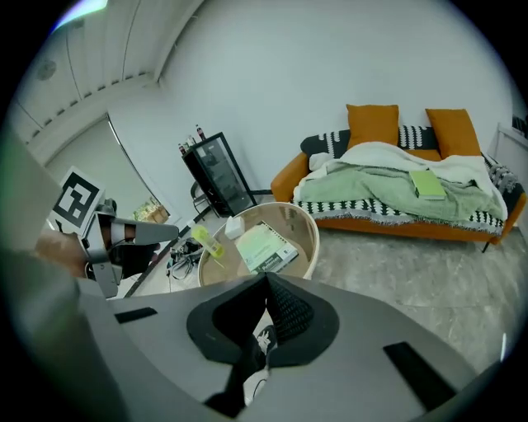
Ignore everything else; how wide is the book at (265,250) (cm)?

16.7 cm

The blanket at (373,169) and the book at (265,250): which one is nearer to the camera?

The book

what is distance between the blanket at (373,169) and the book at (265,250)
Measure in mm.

813 mm

